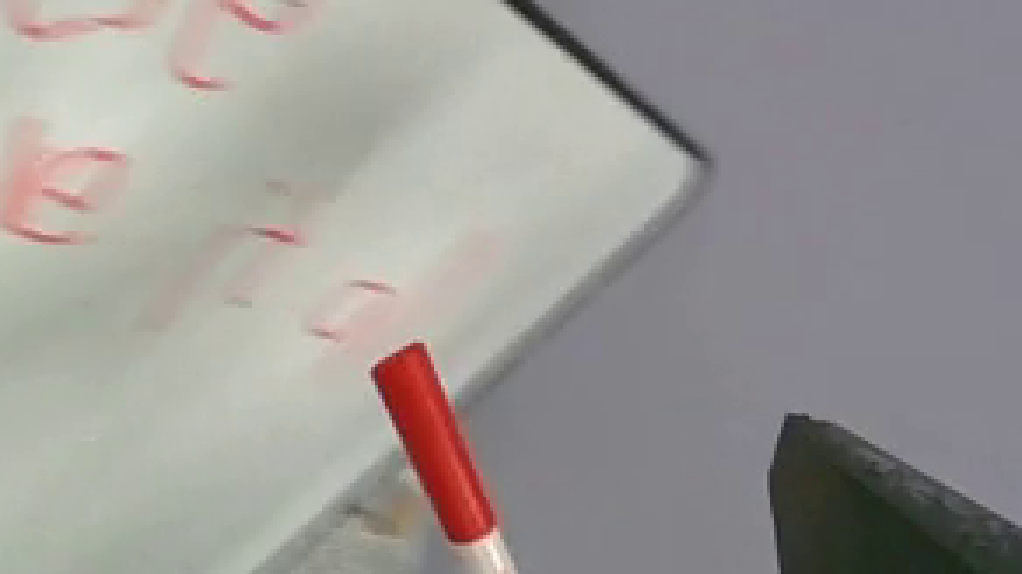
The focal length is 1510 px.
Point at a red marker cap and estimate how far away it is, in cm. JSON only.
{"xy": [407, 383], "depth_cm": 29.1}
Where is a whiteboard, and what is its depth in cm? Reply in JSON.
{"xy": [26, 124], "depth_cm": 36.6}
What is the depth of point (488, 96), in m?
0.466
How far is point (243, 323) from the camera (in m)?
0.490
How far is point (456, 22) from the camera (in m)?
0.427
